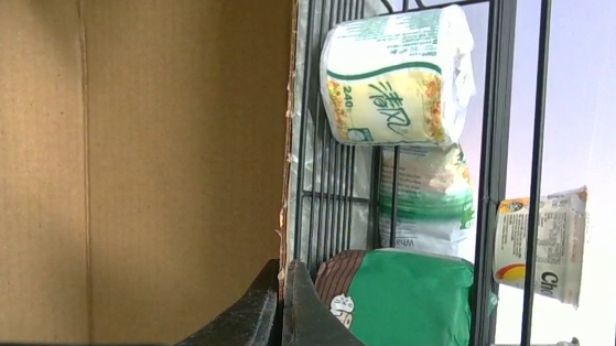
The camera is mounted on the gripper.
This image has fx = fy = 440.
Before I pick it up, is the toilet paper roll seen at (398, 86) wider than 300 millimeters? No
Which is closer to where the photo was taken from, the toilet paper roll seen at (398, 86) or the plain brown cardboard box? The plain brown cardboard box
